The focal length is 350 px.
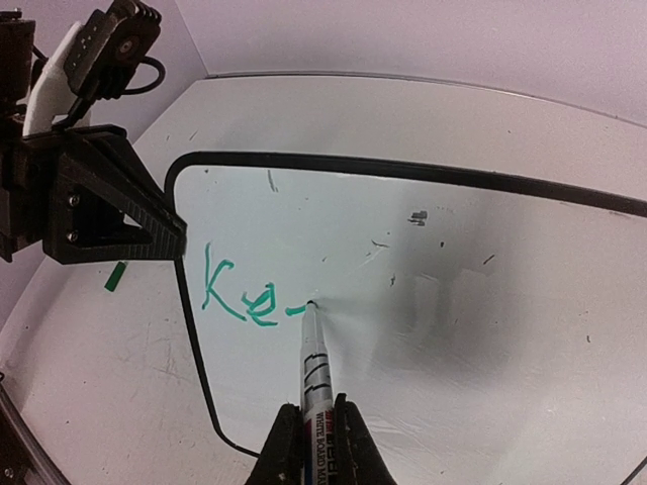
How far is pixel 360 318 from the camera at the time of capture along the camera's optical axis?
144mm

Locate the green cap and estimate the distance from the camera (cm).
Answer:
[116, 276], 39.2 cm

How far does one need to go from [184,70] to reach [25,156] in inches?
26.40

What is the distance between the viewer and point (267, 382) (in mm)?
184

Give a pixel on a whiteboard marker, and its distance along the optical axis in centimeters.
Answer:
(314,369), 10.7 centimeters

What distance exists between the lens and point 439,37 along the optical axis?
451 mm

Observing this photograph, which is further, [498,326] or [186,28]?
[186,28]

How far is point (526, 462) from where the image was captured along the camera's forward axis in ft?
0.465

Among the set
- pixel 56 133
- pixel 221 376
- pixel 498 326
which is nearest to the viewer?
pixel 498 326

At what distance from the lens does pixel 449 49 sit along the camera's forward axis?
460 mm

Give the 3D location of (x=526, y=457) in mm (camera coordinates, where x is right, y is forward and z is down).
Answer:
(114, 141, 117)

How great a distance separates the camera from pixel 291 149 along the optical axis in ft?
1.501

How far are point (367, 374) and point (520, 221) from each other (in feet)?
0.318

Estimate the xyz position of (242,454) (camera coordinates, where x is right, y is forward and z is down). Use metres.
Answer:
(-0.061, 0.249, 0.176)

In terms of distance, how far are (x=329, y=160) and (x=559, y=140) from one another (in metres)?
0.401

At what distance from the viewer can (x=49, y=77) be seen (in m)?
0.123

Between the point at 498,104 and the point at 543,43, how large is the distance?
0.403 feet

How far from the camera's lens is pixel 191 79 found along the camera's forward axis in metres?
0.697

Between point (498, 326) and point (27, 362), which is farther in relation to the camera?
point (27, 362)
